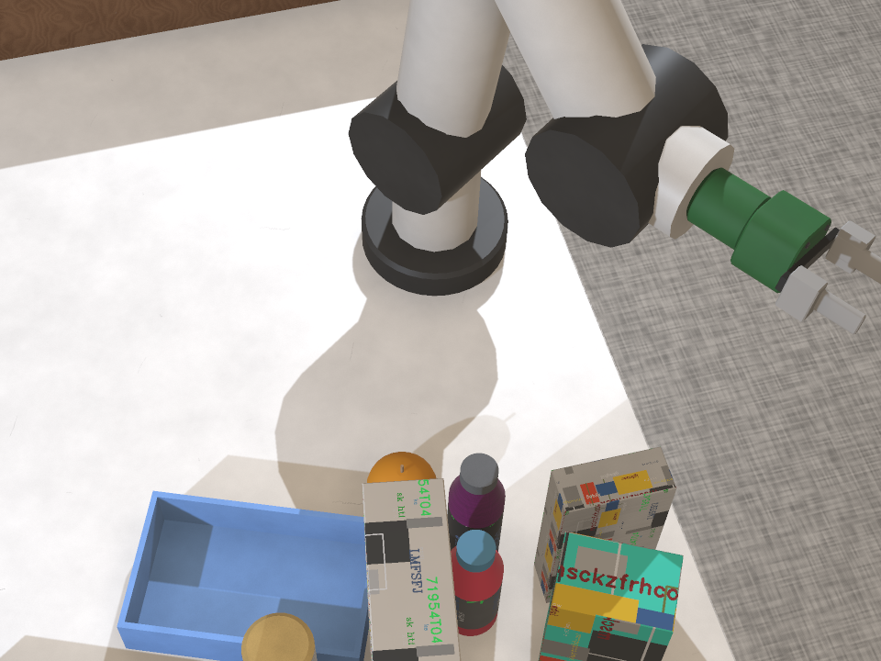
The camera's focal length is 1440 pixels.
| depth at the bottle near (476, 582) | 4 feet |
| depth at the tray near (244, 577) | 4 feet |
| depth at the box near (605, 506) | 4 feet |
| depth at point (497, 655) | 4 feet |
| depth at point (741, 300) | 7 feet |
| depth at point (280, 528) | 4 feet |
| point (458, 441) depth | 4 feet |
